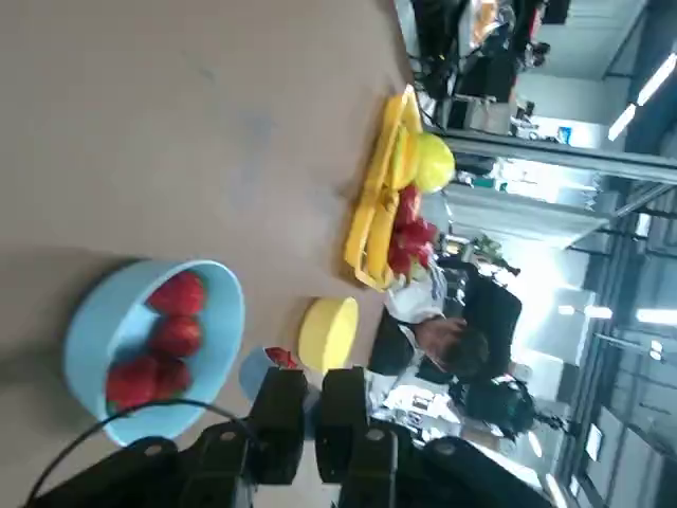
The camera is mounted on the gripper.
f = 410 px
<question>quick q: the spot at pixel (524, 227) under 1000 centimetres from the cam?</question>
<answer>yes</answer>
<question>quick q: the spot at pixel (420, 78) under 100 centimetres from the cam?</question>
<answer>yes</answer>
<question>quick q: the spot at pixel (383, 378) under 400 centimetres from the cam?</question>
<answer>yes</answer>
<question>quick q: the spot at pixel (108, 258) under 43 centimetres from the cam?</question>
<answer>yes</answer>
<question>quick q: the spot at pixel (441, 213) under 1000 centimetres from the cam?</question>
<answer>yes</answer>
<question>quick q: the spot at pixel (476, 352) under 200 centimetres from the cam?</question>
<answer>yes</answer>
